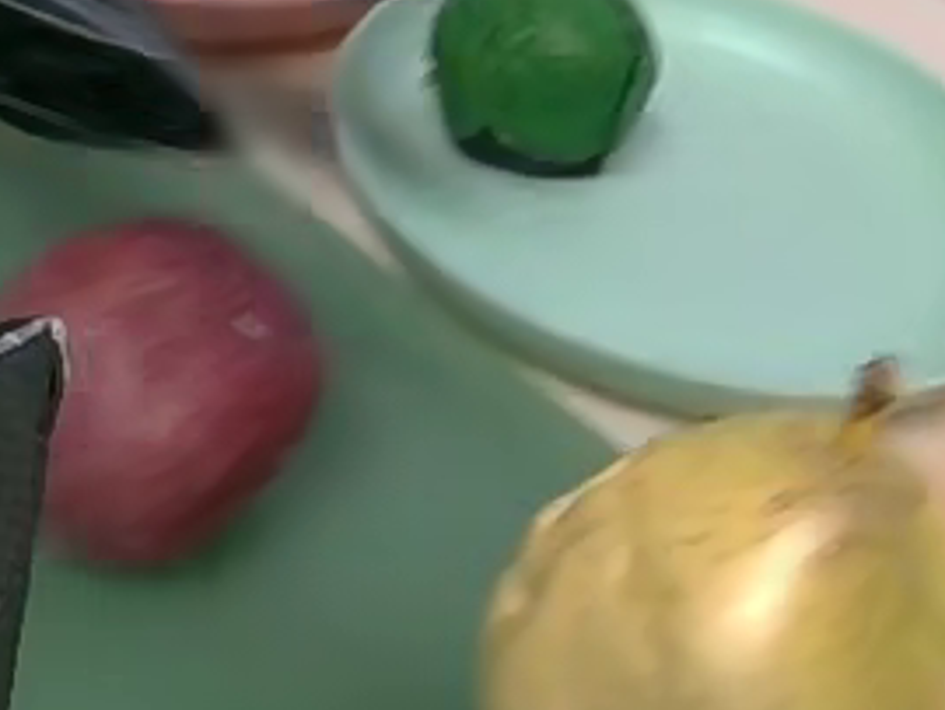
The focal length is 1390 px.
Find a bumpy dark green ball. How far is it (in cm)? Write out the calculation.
Pixel: (544, 54)
Edge pixels: (435, 69), (656, 69)
Apparent size = 656 − 435 = 221 px
Actual size ≈ 5.9 cm
Distance = focal length × actual size / apparent size = 1390 × 5.9 / 221 = 37.1 cm
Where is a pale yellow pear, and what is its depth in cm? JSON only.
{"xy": [747, 666], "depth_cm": 17.0}
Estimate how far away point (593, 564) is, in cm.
18.7
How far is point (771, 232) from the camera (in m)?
0.364
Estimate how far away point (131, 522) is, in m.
0.223
